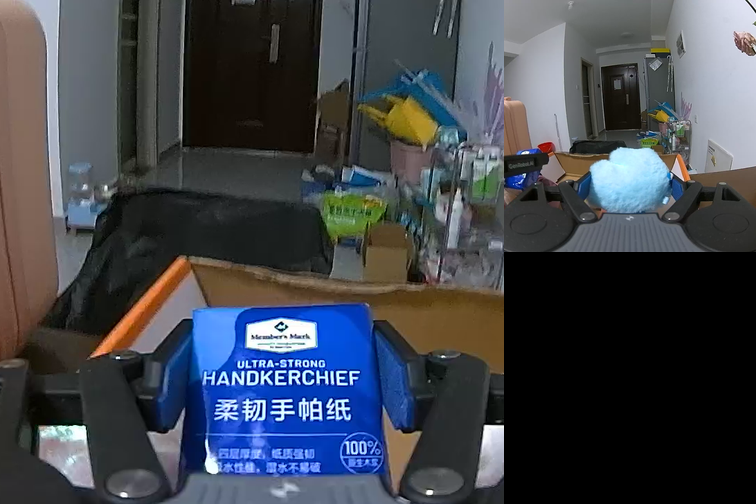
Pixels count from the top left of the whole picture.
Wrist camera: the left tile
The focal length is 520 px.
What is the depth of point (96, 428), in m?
0.073
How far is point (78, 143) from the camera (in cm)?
265.2
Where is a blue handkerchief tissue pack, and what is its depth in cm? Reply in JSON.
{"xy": [284, 386], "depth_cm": 11.9}
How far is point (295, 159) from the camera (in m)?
4.504
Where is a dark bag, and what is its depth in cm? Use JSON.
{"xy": [213, 227], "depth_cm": 102.7}
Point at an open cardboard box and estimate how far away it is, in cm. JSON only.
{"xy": [428, 304], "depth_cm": 30.1}
